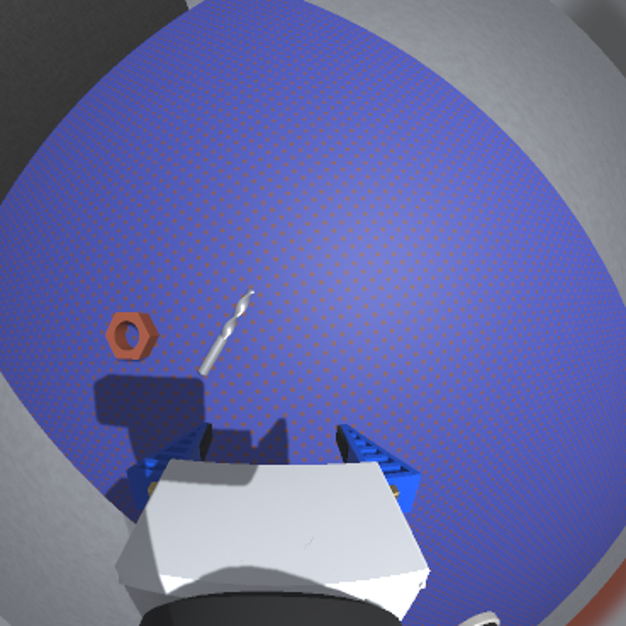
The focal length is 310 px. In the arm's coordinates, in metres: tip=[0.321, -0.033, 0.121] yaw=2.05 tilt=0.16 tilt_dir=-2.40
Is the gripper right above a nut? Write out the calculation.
Nut: at (119, 335)
Spot straight below the gripper: (279, 390)
Gap right in the picture: about -0.138 m
Gap up in the picture: about 0.045 m
Picture right, in the arm's axes = (cos(yaw), sin(yaw)) = (cos(2.05), sin(2.05)) = (-0.461, 0.887)
Picture up, in the arm's axes = (-sin(yaw), cos(yaw)) = (-0.887, -0.461)
Move = gap right * picture right + gap up * picture up = -0.138 * (-0.461, 0.887) + 0.045 * (-0.887, -0.461) = (0.024, -0.143) m
Target = tip + move = (0.321, -0.033) + (0.024, -0.143) = (0.345, -0.176) m
Length of the move = sqrt(0.024^2 + (-0.143)^2) = 0.145 m
Lined up (within 0.02 m)? 0.145 >= 0.02, so no
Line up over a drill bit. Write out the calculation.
Drill bit: at (224, 335)
Spot straight below the gripper: (279, 390)
Gap right in the picture: about -0.045 m
Gap up in the picture: about 0.046 m
Picture right, in the arm's axes = (cos(yaw), sin(yaw)) = (cos(2.05), sin(2.05)) = (-0.461, 0.887)
Picture up, in the arm's axes = (-sin(yaw), cos(yaw)) = (-0.887, -0.461)
Move = gap right * picture right + gap up * picture up = -0.045 * (-0.461, 0.887) + 0.046 * (-0.887, -0.461) = (-0.020, -0.061) m
Target = tip + move = (0.321, -0.033) + (-0.020, -0.061) = (0.301, -0.094) m
Length of the move = sqrt((-0.020)^2 + (-0.061)^2) = 0.064 m
Lined up before the move (within 0.02 m)? 0.064 >= 0.02, so no
